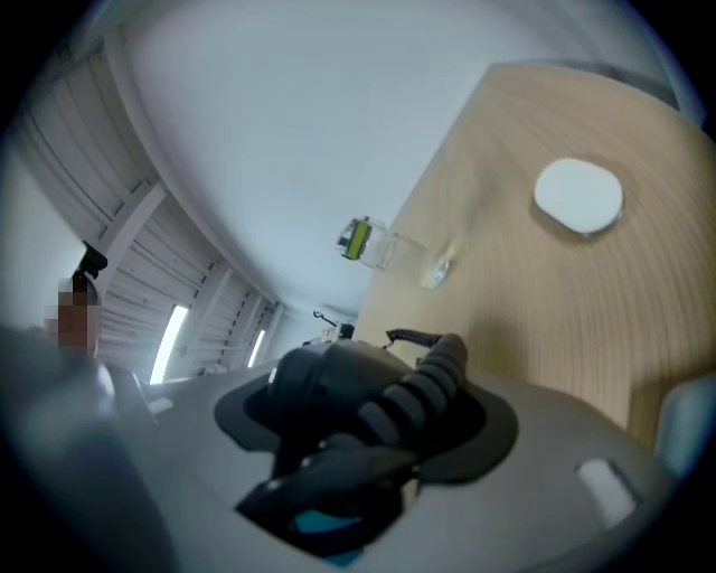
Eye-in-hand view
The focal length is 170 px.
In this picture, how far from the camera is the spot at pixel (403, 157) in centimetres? 50.6
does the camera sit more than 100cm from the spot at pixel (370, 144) No
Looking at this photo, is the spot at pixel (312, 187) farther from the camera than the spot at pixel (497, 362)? Yes
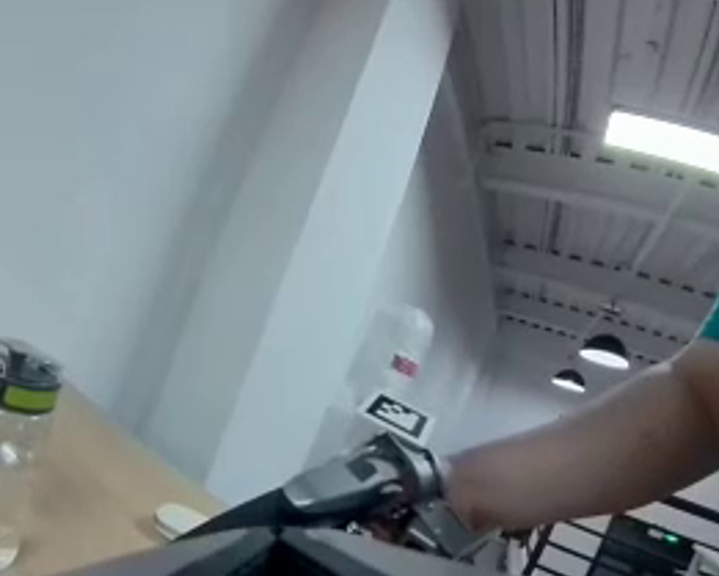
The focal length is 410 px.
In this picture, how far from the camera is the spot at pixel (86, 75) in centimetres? 60.0
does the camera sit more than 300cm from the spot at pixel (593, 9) No
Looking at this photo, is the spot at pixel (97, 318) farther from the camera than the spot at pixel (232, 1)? No
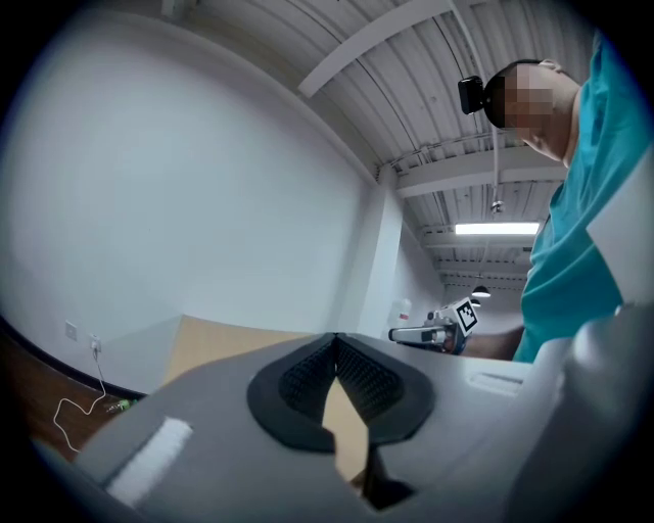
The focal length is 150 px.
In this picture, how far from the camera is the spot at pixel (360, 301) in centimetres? 130.1
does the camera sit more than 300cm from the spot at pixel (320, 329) No
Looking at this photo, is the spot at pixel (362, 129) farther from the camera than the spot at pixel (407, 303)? No
